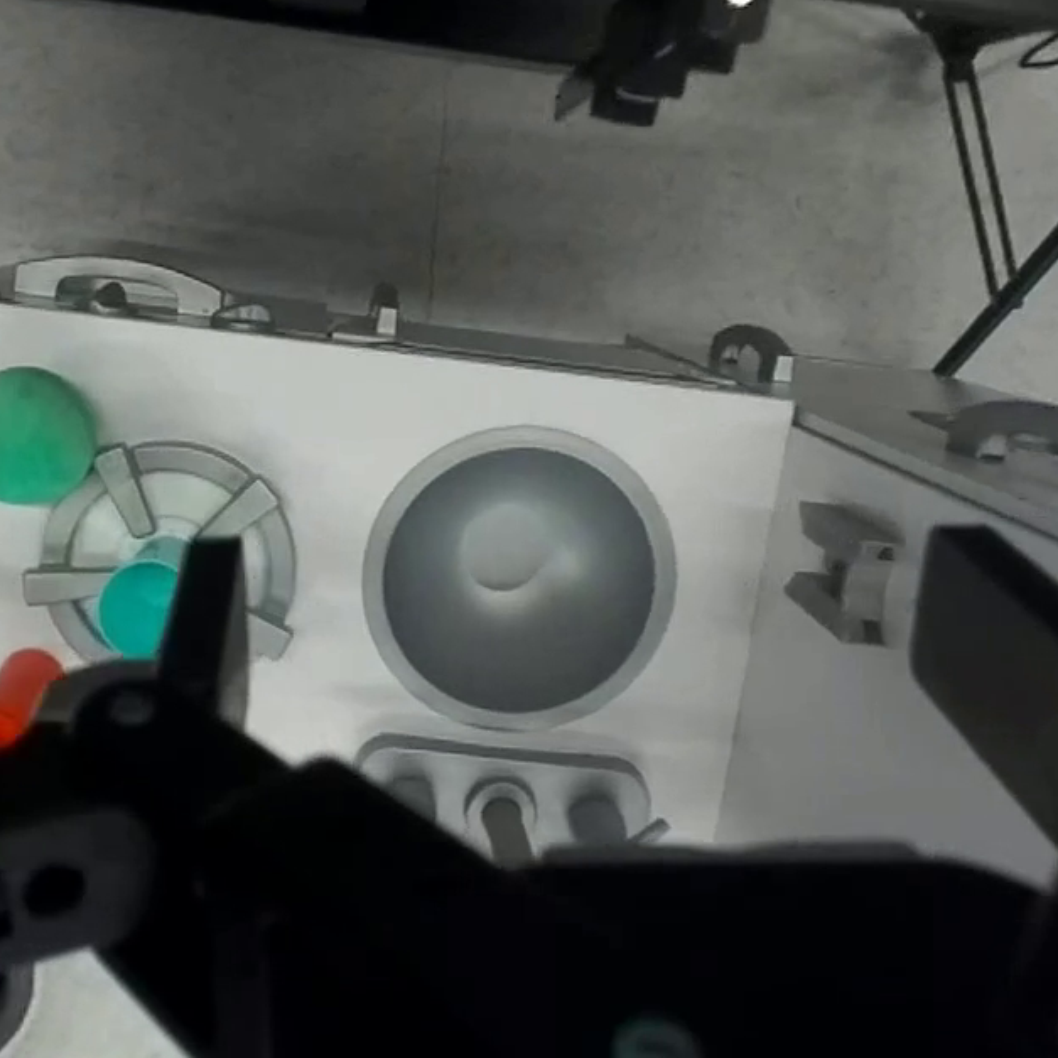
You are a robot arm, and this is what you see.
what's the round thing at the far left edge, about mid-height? It's a green rounded object, like a ball.
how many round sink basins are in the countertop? There is one round sink basin.
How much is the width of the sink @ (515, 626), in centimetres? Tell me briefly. Looks like 16.3cm.
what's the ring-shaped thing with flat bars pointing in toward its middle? It looks like a toy stove burner with a pan support.
